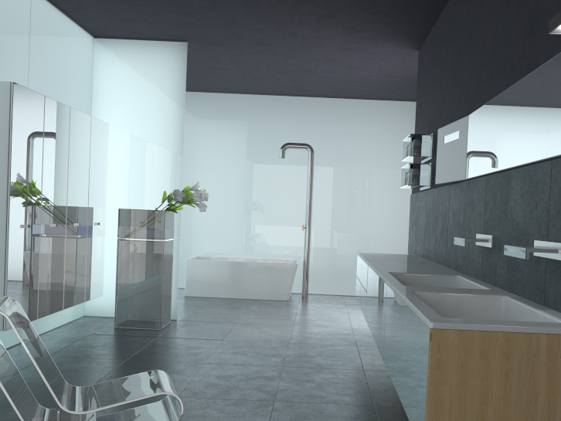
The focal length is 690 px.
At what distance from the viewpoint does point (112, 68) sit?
9.46 m

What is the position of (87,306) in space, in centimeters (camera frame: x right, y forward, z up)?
(-262, 945, -131)

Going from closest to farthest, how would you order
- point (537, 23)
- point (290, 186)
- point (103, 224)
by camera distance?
point (537, 23) < point (103, 224) < point (290, 186)

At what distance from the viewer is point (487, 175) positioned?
4916 mm

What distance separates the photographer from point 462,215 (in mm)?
5734

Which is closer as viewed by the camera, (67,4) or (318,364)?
(318,364)

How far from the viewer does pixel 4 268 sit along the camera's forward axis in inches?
245

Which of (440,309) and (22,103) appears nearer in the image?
(440,309)

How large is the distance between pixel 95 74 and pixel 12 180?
357 cm

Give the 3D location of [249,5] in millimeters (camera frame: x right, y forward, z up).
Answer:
(-338, 7633, 2251)

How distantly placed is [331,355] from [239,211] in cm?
619

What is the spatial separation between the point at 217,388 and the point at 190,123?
8.19 m

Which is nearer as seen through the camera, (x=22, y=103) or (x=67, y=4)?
(x=22, y=103)

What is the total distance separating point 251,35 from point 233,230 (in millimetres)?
5038

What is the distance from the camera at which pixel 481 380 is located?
280 centimetres

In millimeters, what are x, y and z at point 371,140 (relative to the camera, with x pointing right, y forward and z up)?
(1737, 13067, 1342)

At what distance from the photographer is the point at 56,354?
22.9ft

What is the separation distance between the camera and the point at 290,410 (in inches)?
206

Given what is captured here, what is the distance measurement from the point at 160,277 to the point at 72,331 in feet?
3.95

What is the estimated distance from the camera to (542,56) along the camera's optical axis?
12.6 feet

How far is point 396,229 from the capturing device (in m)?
13.0

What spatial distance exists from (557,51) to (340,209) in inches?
375

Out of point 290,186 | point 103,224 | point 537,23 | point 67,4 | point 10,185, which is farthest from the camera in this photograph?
point 290,186
